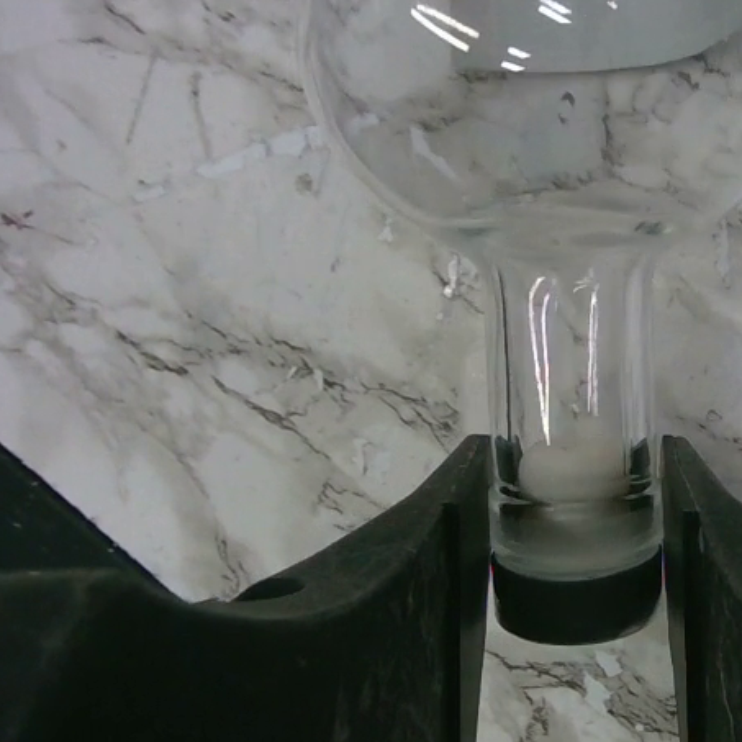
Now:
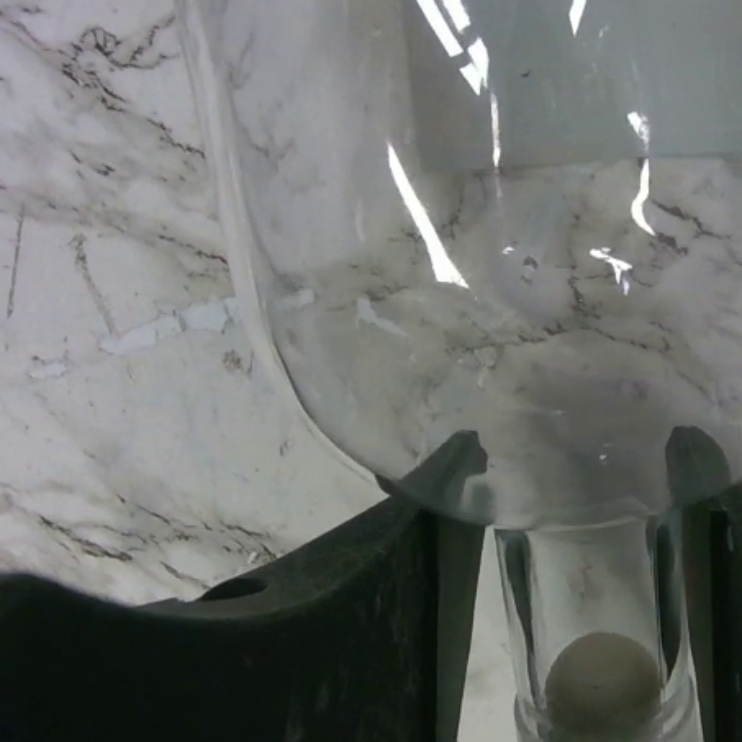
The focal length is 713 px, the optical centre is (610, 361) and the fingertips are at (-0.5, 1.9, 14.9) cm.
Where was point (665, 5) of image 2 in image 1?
out of view
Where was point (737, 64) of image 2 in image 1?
out of view
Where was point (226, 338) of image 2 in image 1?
[302, 162]
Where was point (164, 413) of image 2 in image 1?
[239, 232]
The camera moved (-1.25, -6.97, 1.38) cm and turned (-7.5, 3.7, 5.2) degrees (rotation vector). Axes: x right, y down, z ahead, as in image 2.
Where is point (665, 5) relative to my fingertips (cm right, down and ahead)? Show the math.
Same point in image 1: out of view, so can't triangulate
Depth ≈ 13.3 cm
Right of the camera = (x - centre x) · depth / focal length = (665 - 610) · 13.3 / 713 = 1.0 cm
Down from the camera = (y - centre y) · depth / focal length = (5 - 361) · 13.3 / 713 = -6.6 cm
From the fingertips = (right, down, depth) - fingertips = (1.0, -6.6, 13.3) - (-0.5, 1.9, 14.9) = (1.5, -8.5, -1.6) cm
Between the fingers? no
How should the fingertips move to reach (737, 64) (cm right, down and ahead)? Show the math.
Same point in image 1: out of view, so can't triangulate
Depth ≈ 13.5 cm
Right of the camera = (x - centre x) · depth / focal length = (737 - 610) · 13.5 / 713 = 2.4 cm
Down from the camera = (y - centre y) · depth / focal length = (64 - 361) · 13.5 / 713 = -5.6 cm
From the fingertips = (right, down, depth) - fingertips = (2.4, -5.6, 13.5) - (-0.5, 1.9, 14.9) = (2.9, -7.5, -1.4) cm
Between the fingers? no
